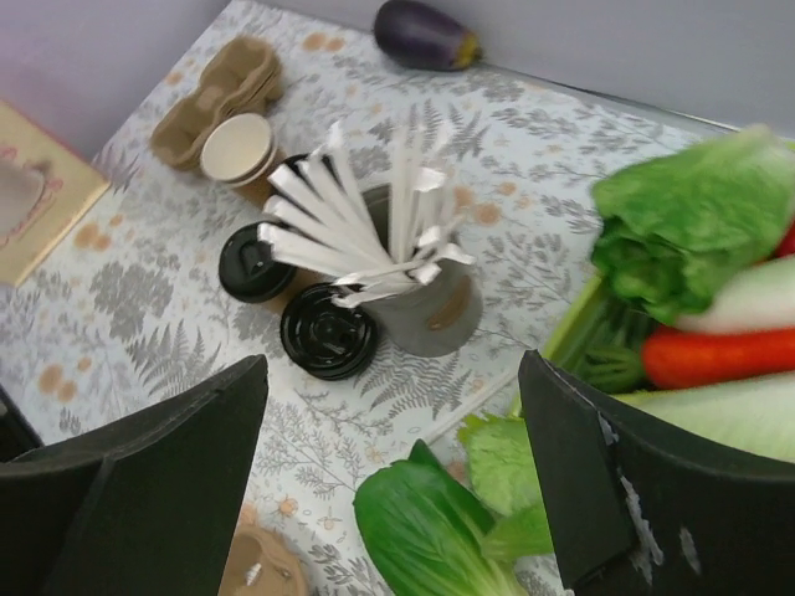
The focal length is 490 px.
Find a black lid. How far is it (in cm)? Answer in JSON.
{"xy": [329, 340], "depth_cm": 48.6}
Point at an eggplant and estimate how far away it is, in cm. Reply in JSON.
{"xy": [415, 34], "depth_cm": 59.6}
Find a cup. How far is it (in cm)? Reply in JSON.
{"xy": [241, 154], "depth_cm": 54.1}
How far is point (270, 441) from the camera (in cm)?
51.4
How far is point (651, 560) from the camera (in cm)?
7.3
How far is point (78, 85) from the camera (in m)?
0.774
